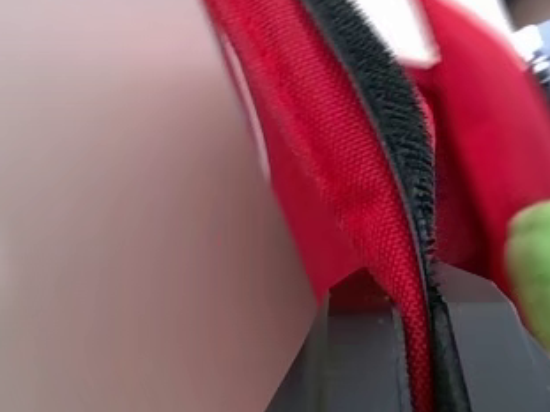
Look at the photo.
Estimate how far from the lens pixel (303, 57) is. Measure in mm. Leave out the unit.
86
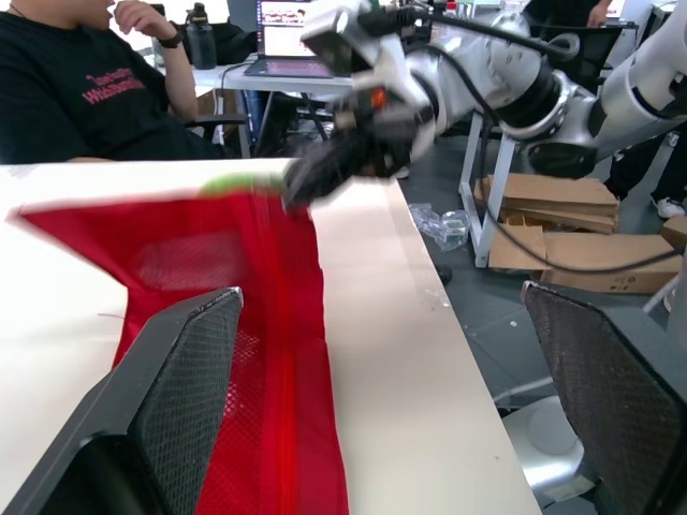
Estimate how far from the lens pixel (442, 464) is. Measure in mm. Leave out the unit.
276
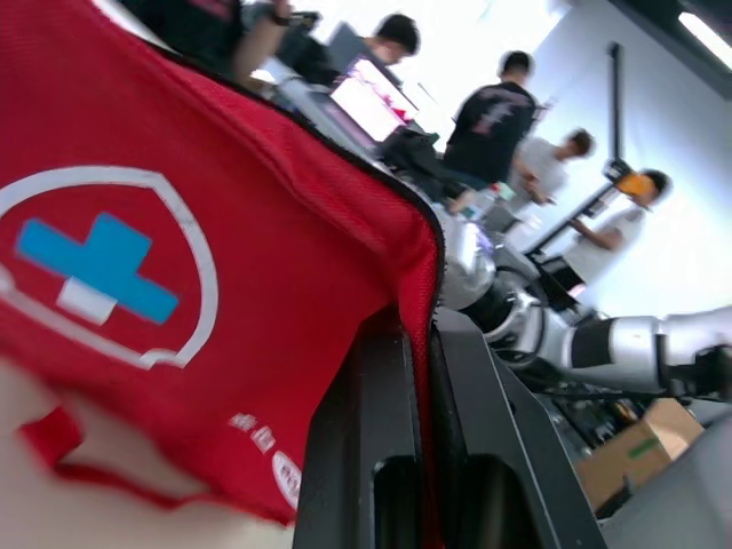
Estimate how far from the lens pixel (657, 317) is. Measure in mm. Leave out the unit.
377
